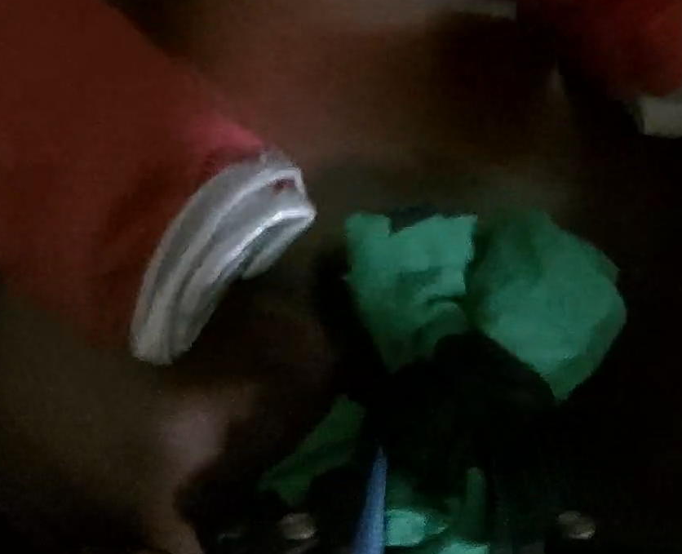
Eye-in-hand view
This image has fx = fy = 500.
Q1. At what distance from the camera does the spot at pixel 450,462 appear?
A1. 0.09 metres

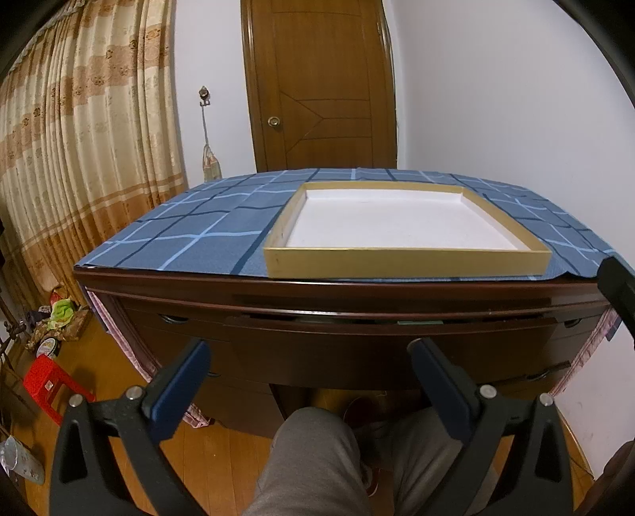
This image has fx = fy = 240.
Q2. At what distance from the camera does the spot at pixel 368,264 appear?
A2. 0.20 metres

